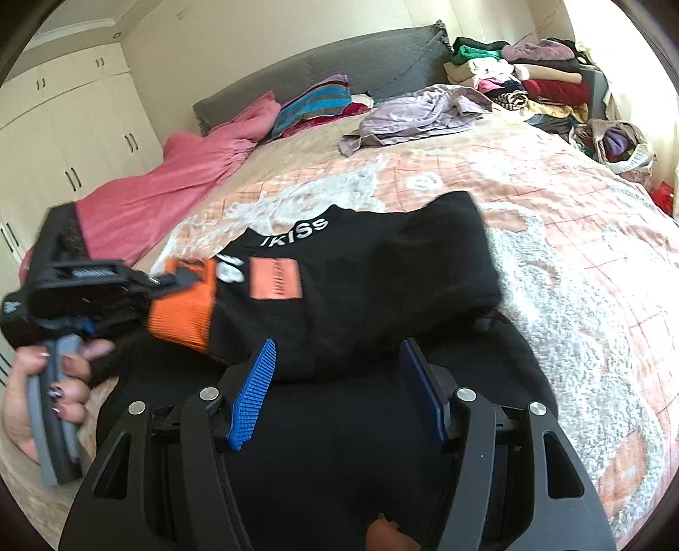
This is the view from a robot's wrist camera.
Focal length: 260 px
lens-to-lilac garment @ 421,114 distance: 24.2 inches
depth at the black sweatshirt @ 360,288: 8.3 inches
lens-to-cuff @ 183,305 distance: 6.7 inches
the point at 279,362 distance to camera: 6.8 inches
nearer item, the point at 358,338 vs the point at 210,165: The point at 358,338
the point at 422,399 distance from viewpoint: 3.2 inches
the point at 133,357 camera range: 8.9 inches
